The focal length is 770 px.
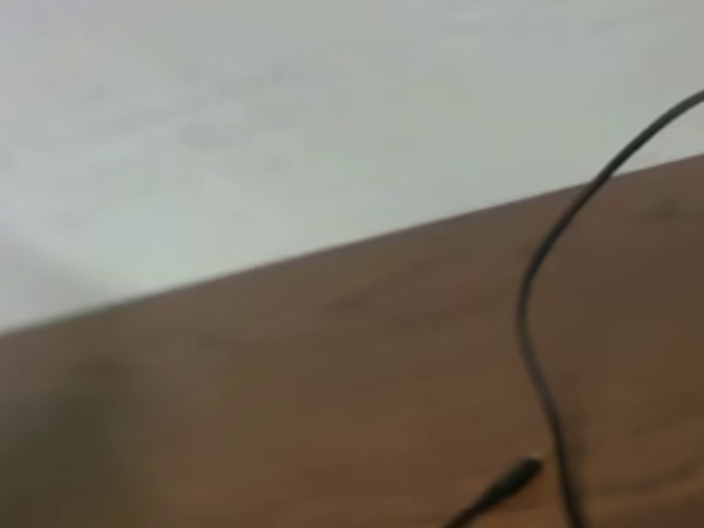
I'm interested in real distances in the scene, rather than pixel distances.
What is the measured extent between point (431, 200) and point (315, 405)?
0.23m

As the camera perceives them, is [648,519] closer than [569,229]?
Yes

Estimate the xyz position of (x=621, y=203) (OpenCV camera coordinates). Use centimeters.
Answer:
(19.8, -4.5, 54.9)

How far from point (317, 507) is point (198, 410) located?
146 millimetres

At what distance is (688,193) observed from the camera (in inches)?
20.68

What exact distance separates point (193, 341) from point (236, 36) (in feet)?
0.72

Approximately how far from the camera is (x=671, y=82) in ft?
1.82

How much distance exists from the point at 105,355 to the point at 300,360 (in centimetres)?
18.2

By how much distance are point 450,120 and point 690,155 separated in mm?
190

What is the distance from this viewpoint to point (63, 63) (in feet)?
2.01

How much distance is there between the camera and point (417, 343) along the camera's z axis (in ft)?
1.55

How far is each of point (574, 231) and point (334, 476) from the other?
0.26 metres

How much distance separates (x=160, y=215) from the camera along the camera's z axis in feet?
2.16

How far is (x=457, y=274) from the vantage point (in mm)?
535

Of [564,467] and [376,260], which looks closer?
[564,467]

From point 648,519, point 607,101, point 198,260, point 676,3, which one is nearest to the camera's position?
point 648,519

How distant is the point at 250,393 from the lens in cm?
48.8

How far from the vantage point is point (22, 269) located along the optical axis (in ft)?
2.29

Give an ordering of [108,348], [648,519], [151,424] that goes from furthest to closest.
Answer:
[108,348], [151,424], [648,519]

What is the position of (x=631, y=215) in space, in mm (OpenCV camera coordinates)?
(197, -35, 525)

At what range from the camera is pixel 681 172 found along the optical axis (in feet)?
1.84

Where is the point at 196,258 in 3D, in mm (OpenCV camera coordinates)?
(-125, -3, 672)

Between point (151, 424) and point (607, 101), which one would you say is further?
point (607, 101)
